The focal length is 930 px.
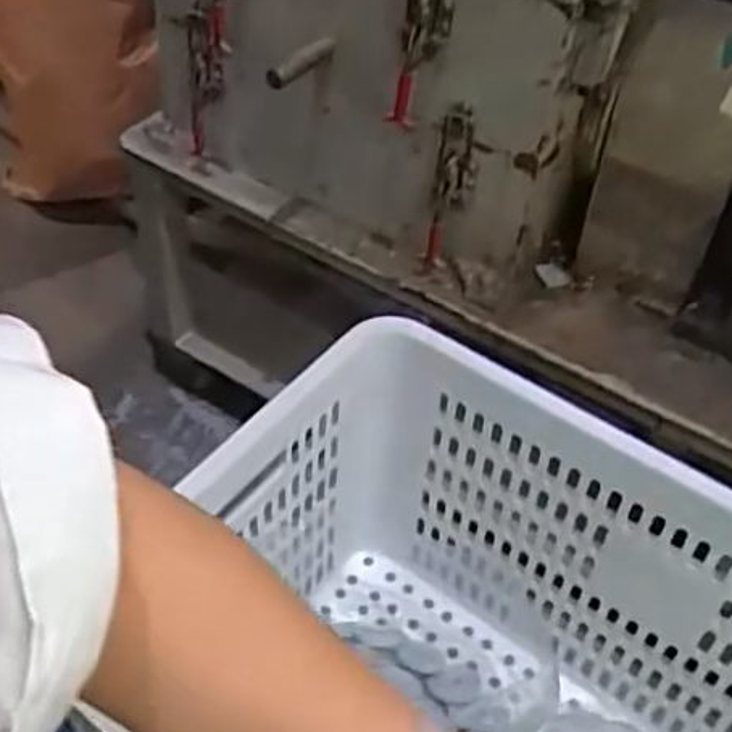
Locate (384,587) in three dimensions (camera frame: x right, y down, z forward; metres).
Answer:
(0.018, 0.217, 0.920)

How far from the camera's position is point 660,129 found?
91.3 centimetres

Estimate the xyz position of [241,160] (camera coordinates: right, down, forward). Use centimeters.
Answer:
(-14.8, -24.4, 109.0)

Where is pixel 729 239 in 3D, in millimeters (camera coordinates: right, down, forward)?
(364, -127, 946)

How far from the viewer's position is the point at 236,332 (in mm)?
1616

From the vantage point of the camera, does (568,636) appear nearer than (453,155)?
Yes

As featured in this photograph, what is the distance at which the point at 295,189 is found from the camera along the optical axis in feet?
3.535

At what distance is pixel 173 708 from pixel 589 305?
76.0 cm

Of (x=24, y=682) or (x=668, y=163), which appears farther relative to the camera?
(x=668, y=163)

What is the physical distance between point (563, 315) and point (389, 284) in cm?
19.0

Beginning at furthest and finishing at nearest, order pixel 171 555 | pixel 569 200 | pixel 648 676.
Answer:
pixel 569 200 > pixel 648 676 > pixel 171 555

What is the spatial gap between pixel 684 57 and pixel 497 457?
43.1 centimetres

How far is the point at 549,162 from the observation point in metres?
0.915

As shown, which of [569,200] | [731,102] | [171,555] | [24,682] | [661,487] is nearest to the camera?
[24,682]

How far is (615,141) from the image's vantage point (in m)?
0.930

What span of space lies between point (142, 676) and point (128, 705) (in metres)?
0.018

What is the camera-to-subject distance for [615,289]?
1.025 meters

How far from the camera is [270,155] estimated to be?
1.053 m

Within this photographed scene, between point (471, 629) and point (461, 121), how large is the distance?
1.581 ft

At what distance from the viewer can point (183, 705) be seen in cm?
34.6

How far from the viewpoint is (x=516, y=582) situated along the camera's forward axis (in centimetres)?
83.3

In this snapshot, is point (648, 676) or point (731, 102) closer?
point (648, 676)

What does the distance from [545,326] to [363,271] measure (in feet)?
0.679
